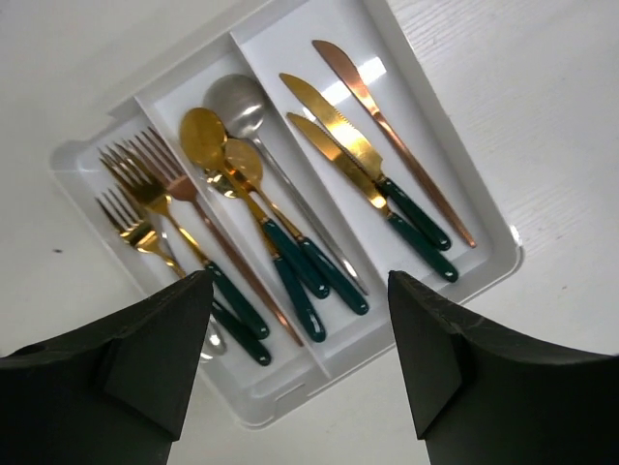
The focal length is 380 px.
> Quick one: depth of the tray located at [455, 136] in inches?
Roughly 11.1 in from the viewpoint.
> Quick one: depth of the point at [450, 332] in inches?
3.3 in.
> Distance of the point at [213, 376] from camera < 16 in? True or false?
true
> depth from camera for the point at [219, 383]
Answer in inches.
The camera is 12.2 in from the point at [219, 383].
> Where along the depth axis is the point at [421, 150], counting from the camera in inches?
About 12.2 in.
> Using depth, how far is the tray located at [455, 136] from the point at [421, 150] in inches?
I get 1.4 in.
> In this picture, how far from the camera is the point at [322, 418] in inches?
Maybe 14.1 in.
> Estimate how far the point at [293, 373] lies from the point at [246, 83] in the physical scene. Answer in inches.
About 9.7 in, straight-line.
